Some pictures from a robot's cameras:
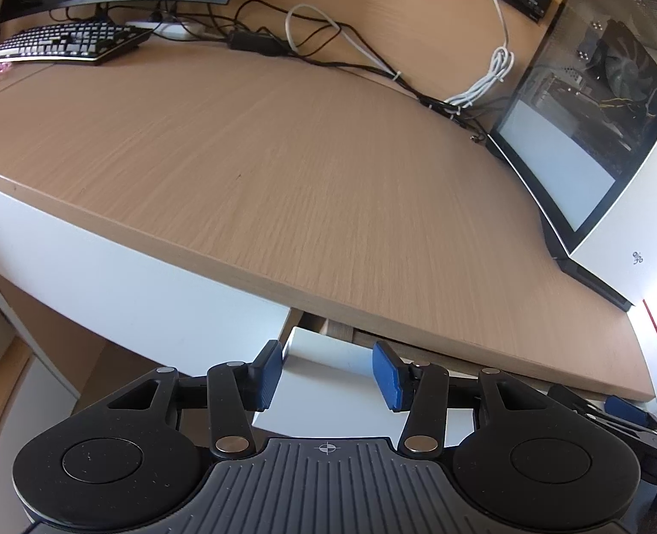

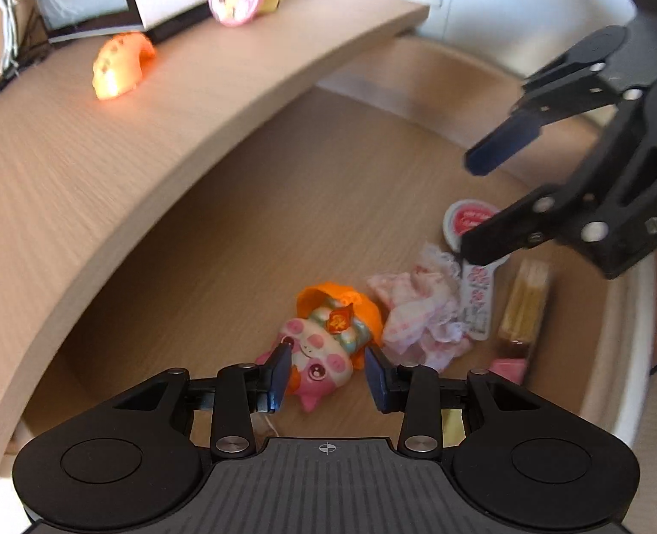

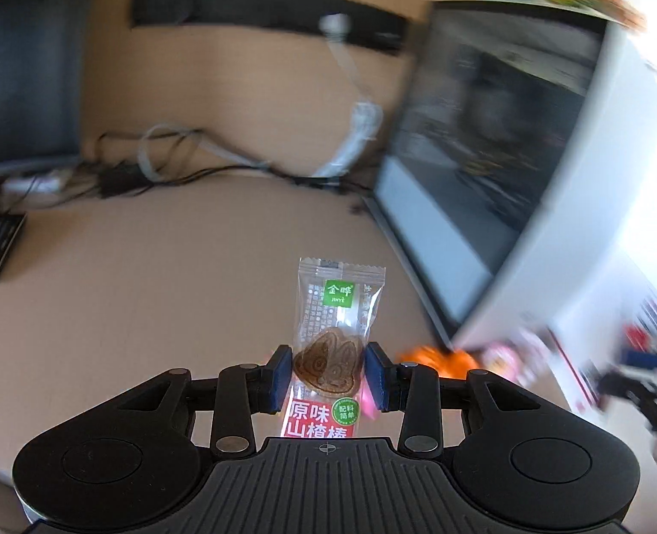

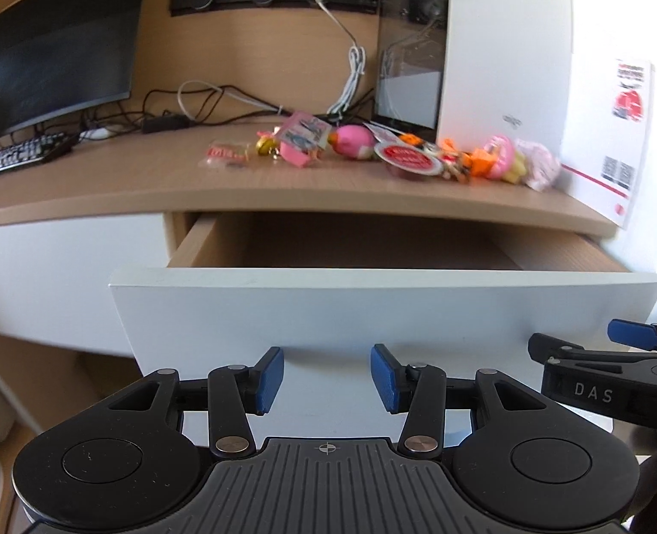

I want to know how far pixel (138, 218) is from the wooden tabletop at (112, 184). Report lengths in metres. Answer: 0.058 meters
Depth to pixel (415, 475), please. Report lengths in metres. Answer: 0.050 meters
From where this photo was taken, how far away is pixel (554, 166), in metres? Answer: 0.309 meters
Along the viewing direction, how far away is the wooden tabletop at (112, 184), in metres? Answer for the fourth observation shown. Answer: 0.231 meters
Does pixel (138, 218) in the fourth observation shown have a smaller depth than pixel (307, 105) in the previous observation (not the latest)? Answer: yes
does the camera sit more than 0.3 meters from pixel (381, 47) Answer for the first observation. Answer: yes
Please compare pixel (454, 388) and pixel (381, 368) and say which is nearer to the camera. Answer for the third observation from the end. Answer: pixel (454, 388)
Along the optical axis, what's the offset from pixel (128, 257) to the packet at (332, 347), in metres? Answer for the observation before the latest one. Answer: -0.242 meters
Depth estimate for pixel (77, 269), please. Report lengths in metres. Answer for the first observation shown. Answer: 0.185 meters
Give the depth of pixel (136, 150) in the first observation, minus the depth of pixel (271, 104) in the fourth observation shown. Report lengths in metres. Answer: -0.491 meters
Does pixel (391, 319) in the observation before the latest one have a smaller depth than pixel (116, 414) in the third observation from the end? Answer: no
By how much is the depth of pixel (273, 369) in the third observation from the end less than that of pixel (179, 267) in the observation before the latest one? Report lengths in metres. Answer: 0.281 meters
